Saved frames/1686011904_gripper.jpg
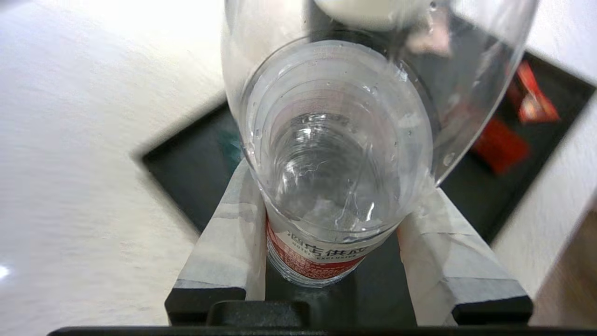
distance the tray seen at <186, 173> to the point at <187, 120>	6 centimetres
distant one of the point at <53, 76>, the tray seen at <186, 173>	the point at <53, 76>
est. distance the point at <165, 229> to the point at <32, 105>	21 centimetres
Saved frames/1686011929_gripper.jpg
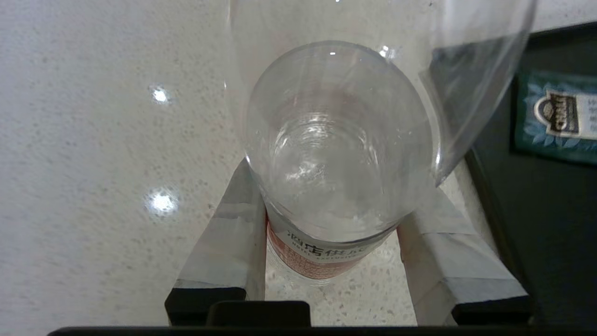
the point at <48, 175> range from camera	26 centimetres
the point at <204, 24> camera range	30 centimetres
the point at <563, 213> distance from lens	22 centimetres
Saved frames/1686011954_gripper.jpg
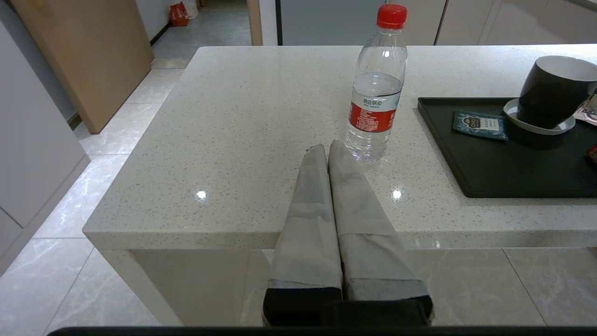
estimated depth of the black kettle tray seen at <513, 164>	45 centimetres
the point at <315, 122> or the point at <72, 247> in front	the point at <315, 122>
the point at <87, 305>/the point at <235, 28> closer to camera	the point at <87, 305>
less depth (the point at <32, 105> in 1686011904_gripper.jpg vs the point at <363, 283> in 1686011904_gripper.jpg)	the point at <363, 283> in 1686011904_gripper.jpg
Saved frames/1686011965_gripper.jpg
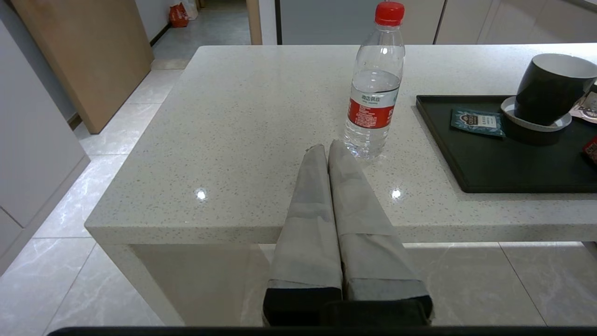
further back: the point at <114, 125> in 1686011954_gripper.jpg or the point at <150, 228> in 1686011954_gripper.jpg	the point at <114, 125> in 1686011954_gripper.jpg
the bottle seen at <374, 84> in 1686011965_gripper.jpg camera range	38 centimetres
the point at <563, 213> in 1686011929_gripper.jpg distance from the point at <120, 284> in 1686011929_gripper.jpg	33 centimetres
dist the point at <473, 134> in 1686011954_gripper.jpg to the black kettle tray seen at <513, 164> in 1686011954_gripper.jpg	8 centimetres
